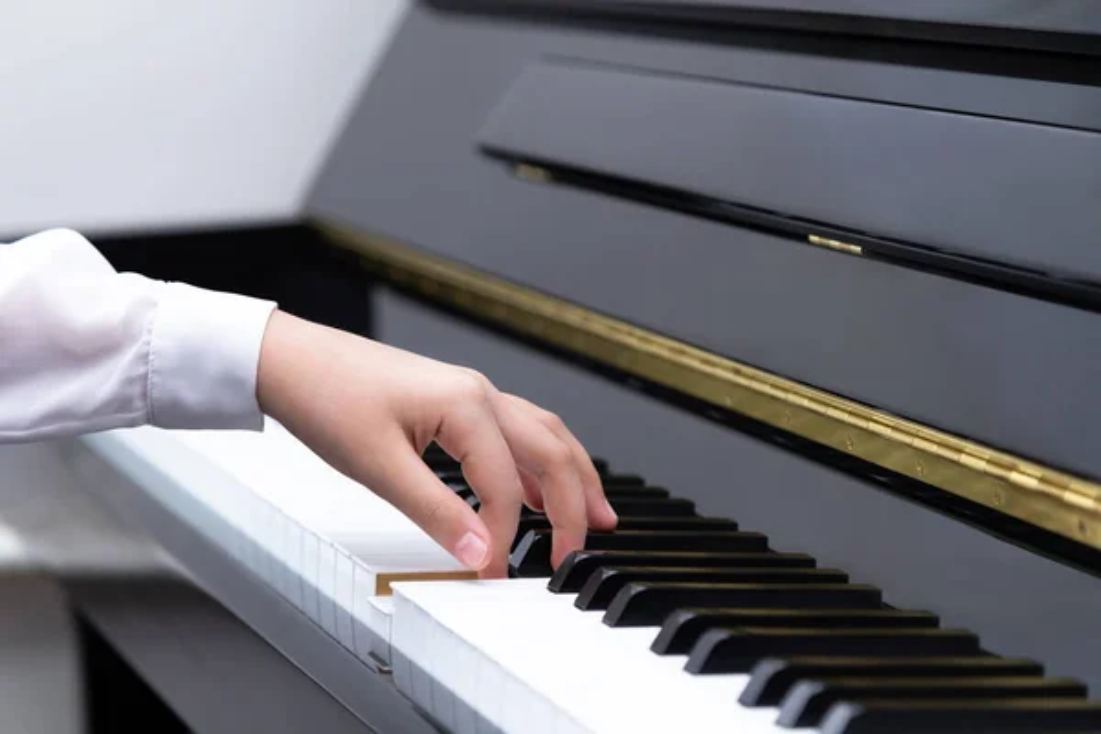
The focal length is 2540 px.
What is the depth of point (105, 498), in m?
1.209
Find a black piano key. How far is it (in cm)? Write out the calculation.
Position in the image: (870, 667)
Edges: (749, 678), (1043, 667)
Apparent size = sqrt((1043 - 749)^2 + (678 - 667)^2) = 294 px
Real size: about 8.6 cm
Depth = focal length * real size / apparent size = 2540 * 8.6 / 294 = 74.3 cm
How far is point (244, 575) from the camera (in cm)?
99.4
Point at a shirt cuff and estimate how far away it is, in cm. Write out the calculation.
Position in the image: (206, 358)
Edges: (202, 428), (208, 290)
Apparent size = sqrt((208 - 202)^2 + (428 - 290)^2) = 138 px
Real size: about 5.0 cm
Depth = focal length * real size / apparent size = 2540 * 5.0 / 138 = 92.0 cm
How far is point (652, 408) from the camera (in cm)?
104.8
